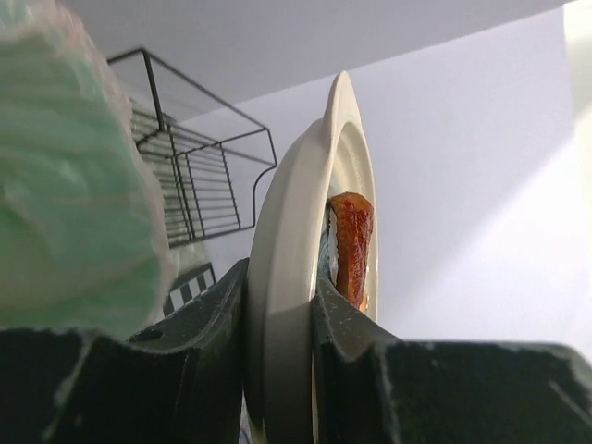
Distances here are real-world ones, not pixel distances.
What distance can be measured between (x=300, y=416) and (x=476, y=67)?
2.899 ft

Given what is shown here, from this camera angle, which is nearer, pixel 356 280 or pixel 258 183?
pixel 356 280

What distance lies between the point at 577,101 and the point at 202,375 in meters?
1.002

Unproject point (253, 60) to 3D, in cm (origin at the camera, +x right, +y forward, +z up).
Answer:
(-7.7, 68.3, 31.1)

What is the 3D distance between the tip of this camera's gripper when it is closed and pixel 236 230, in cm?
78.0

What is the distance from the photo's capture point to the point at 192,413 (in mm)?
63

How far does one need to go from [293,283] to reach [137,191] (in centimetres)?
21.0

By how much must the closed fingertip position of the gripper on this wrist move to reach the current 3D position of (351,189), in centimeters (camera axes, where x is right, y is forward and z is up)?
(4.3, 8.9, 4.1)

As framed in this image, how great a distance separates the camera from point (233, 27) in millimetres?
554

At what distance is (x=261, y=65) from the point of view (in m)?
0.713

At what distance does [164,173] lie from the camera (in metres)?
0.797

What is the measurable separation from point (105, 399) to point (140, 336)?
3.6 cm

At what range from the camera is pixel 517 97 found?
773mm

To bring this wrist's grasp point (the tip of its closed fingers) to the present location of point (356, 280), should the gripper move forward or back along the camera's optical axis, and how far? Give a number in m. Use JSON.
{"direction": "forward", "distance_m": 0.042}

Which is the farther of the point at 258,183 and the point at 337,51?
the point at 258,183

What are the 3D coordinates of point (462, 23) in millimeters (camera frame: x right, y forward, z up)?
(331, 708, 397)

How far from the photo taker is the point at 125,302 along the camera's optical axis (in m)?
0.261

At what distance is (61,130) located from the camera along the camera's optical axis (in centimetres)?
25.9

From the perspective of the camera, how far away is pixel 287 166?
0.123 meters

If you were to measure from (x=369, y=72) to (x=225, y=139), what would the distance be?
377 mm

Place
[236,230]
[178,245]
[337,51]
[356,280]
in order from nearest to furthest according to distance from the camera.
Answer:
[356,280] → [337,51] → [178,245] → [236,230]

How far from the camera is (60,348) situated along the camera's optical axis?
33 millimetres

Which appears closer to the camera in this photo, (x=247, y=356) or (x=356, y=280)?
(x=247, y=356)

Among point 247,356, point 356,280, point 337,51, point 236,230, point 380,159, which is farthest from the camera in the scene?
point 236,230

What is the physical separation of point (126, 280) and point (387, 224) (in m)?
0.682

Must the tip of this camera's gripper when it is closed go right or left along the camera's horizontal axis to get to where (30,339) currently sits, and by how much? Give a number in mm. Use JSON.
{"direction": "left", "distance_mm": 19}

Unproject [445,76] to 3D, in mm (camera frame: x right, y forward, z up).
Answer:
(333, 793, 327)
